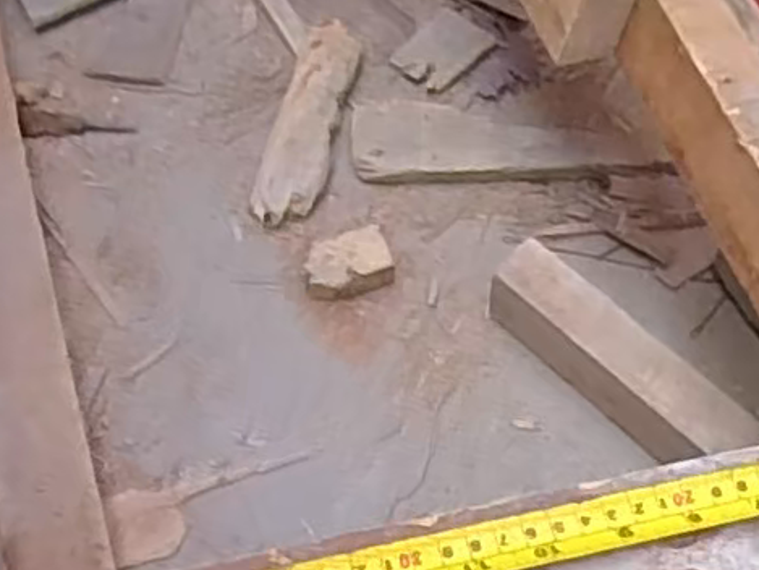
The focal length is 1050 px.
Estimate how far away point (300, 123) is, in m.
0.741
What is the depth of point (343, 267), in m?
0.692
